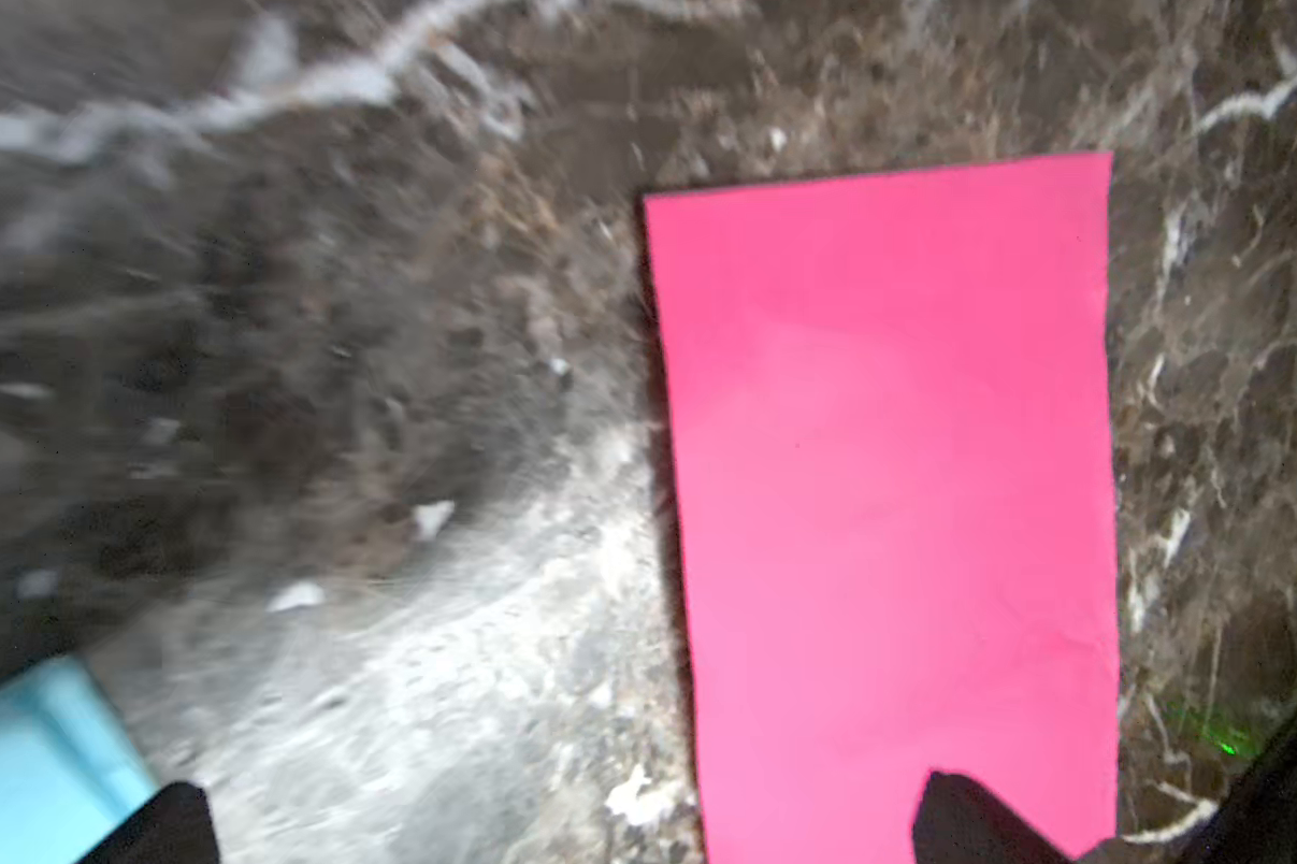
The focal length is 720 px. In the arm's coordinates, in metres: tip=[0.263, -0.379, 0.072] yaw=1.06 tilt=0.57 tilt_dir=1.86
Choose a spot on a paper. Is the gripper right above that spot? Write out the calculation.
Paper: pixel (878, 313)
Going straight down, the gripper lands at: (441, 644)
Error right in the picture ≈ 0.114 m
Error up in the picture ≈ 0.065 m
Picture right, in the arm's axes = (cos(yaw), sin(yaw)) = (cos(1.06), sin(1.06)) = (0.489, 0.872)
Picture up, in the arm's axes = (-sin(yaw), cos(yaw)) = (-0.872, 0.489)
Move = error right * picture right + error up * picture up = 0.114 * (0.489, 0.872) + 0.065 * (-0.872, 0.489) = (-0.001, 0.131) m
Target = tip + move = (0.263, -0.379) + (-0.001, 0.131) = (0.262, -0.248) m
Length of the move = sqrt((-0.001)^2 + 0.131^2) = 0.131 m
Lined up (within 0.02 m)? 0.131 >= 0.02, so no
